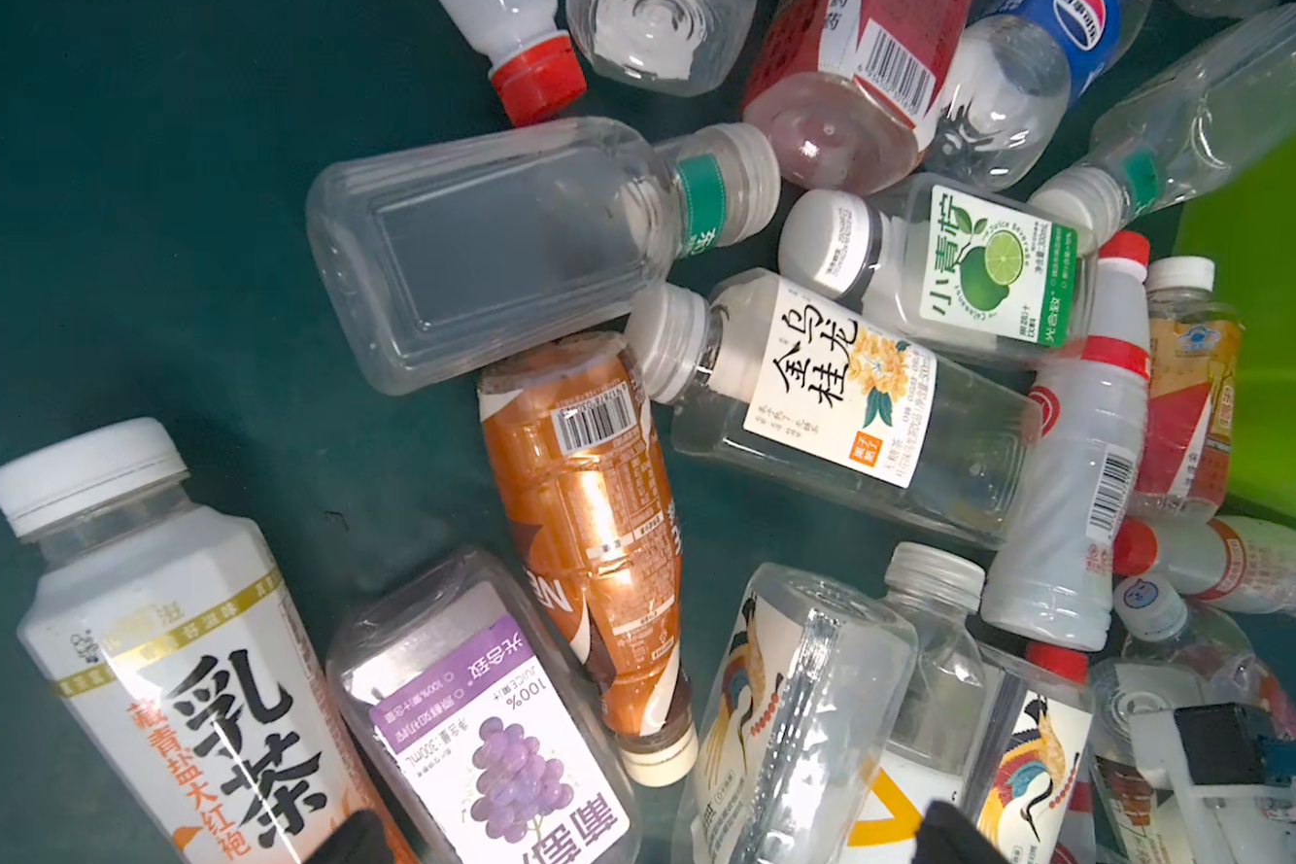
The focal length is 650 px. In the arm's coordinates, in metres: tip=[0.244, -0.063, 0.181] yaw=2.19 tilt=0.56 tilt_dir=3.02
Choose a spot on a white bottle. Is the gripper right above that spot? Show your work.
White bottle: at (1052, 569)
Going straight down, the gripper lands at: (482, 572)
Gap right in the image: about 0.259 m
Gap up in the image: about -0.020 m
Image right, in the arm's axes = (cos(yaw), sin(yaw)) = (cos(2.19), sin(2.19)) = (-0.580, 0.814)
Image up, in the arm's axes = (-sin(yaw), cos(yaw)) = (-0.814, -0.580)
Move = gap right * image right + gap up * image up = 0.259 * (-0.580, 0.814) + (-0.020) * (-0.814, -0.580) = (-0.134, 0.222) m
New position = tip + move = (0.244, -0.063) + (-0.134, 0.222) = (0.110, 0.159) m
Length of the move = sqrt((-0.134)^2 + 0.222^2) = 0.259 m
Lined up (within 0.02 m)? 0.259 >= 0.02, so no
